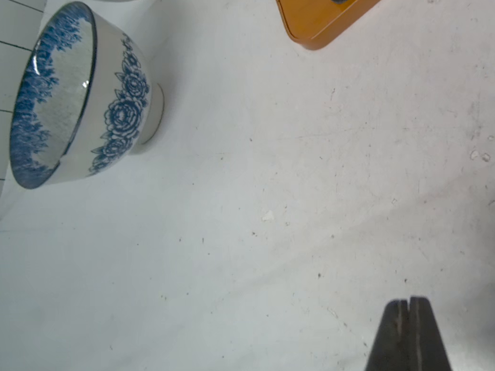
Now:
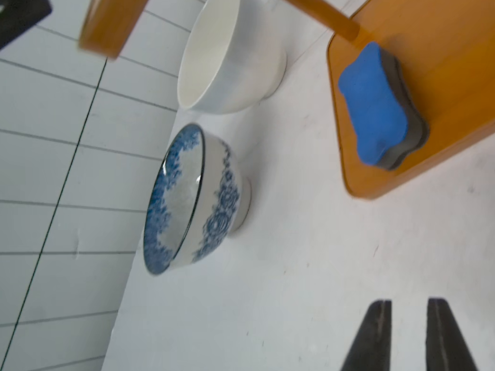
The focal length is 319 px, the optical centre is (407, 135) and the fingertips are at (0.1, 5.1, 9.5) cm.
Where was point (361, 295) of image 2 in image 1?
[322, 139]
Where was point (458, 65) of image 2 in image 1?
out of view
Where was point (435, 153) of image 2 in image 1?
out of view
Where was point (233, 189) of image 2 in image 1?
[141, 77]
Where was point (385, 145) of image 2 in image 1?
out of view
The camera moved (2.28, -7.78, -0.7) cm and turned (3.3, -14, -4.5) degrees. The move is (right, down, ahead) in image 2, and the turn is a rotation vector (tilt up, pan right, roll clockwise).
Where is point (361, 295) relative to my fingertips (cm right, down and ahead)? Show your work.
Match in image 1: (322, 139)
Lens distortion: small, but non-square pixels can throw off triangulation
Depth: about 19.0 cm
Right of the camera: about -2.7 cm
Down from the camera: about 8.9 cm
Offset = (right, down, depth) - fingertips = (-2.7, 8.9, 19.0) - (0.1, 5.1, 9.5) = (-2.8, 3.8, 9.5) cm
Would closing now pinch that exact spot? no
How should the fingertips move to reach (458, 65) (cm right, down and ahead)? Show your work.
Match in image 1: out of view, so can't triangulate
Depth: about 17.9 cm
Right of the camera: about 2.9 cm
Down from the camera: about -3.7 cm
Offset = (right, down, depth) - fingertips = (2.9, -3.7, 17.9) - (0.1, 5.1, 9.5) = (2.8, -8.8, 8.4) cm
Would closing now pinch that exact spot? no
